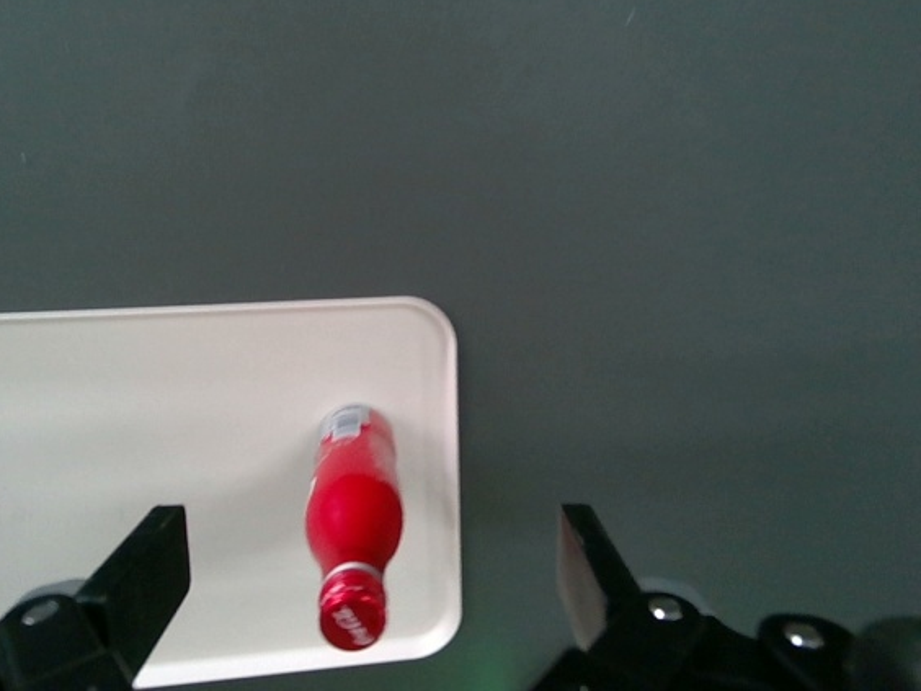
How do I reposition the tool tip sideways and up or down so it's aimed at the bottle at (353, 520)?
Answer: Left by 13 mm, down by 54 mm.
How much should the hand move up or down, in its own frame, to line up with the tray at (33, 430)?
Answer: Down by 60 mm.
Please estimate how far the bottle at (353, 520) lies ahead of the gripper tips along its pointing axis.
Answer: About 106 mm.
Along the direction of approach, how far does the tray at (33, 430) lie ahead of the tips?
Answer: About 233 mm.
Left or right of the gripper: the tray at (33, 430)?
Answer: Left.
